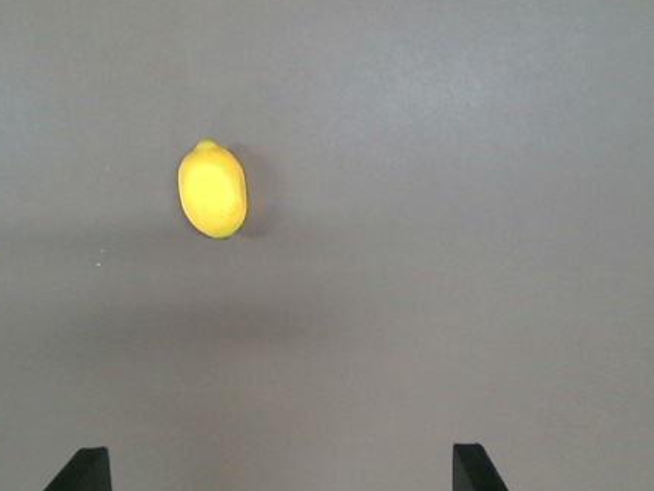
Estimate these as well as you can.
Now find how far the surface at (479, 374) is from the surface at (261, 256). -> Approximately 254 mm.
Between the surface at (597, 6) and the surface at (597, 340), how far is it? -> My estimate is 321 mm.
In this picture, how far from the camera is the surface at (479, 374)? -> Somewhere near 598 mm.
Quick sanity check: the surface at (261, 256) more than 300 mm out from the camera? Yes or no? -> yes
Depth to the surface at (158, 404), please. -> Around 613 mm.
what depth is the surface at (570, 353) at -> I'd say 592 mm.
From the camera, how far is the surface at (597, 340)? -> I'd estimate 589 mm.
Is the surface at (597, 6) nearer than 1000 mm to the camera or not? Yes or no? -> yes
